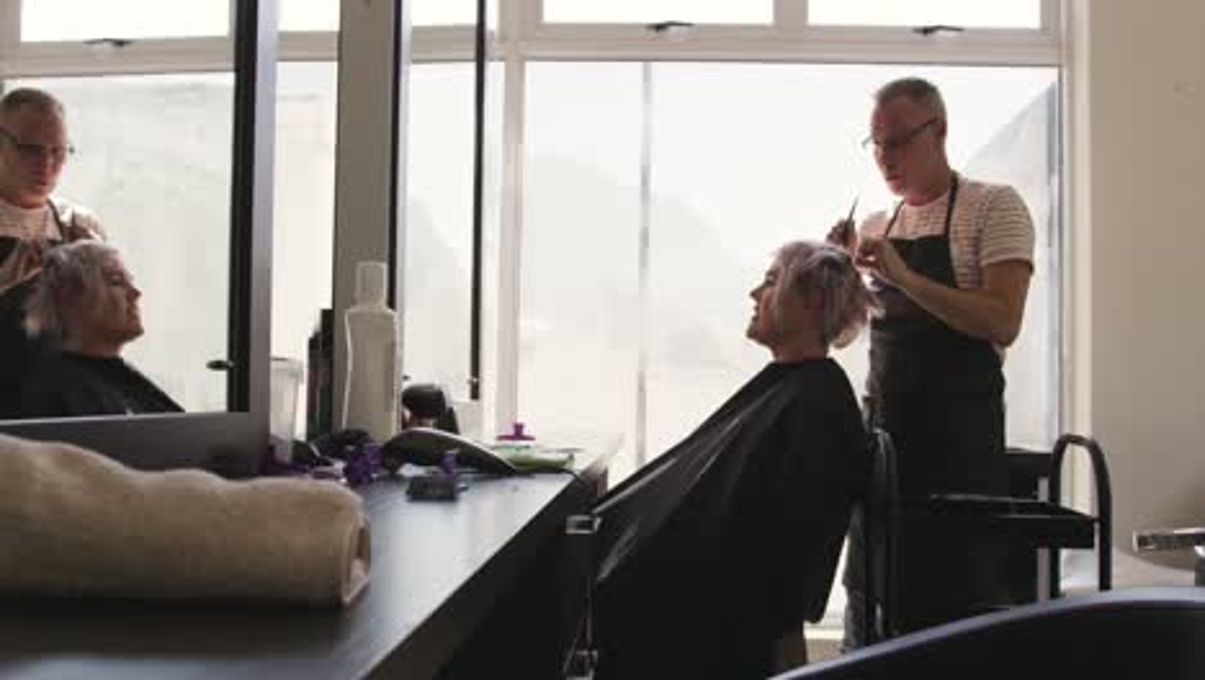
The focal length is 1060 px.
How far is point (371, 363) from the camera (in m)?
1.78
